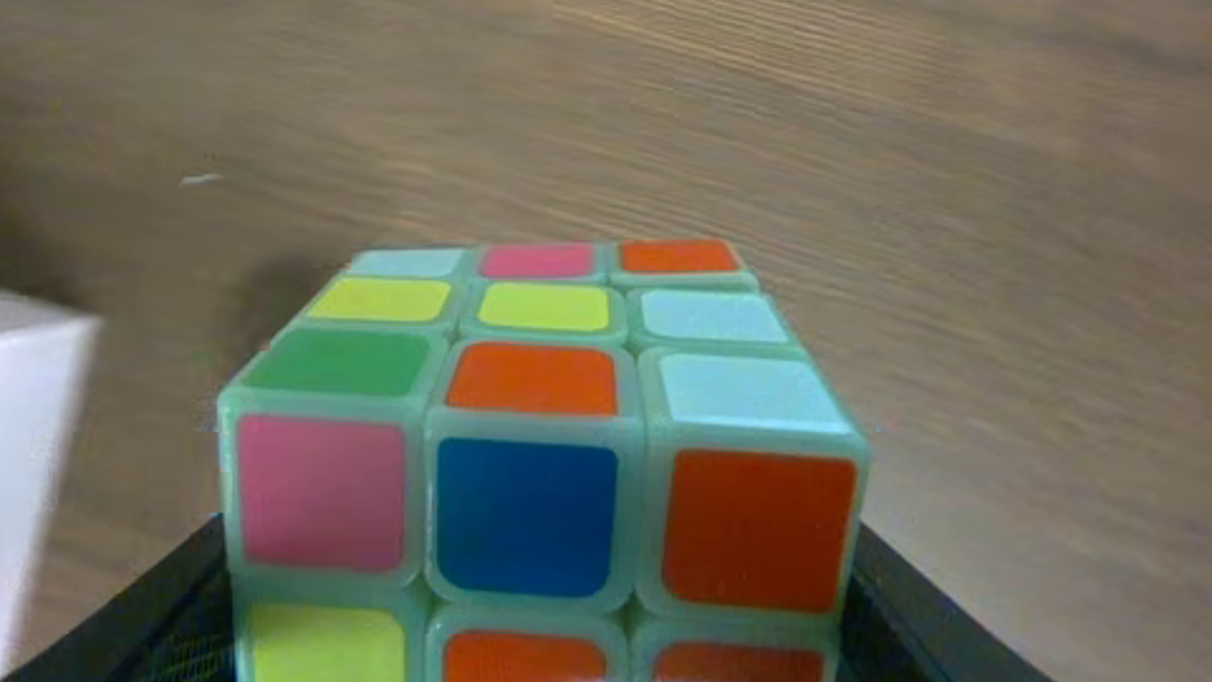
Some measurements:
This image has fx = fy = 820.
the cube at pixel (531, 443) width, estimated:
0.018 metres
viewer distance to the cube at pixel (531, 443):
0.067 metres
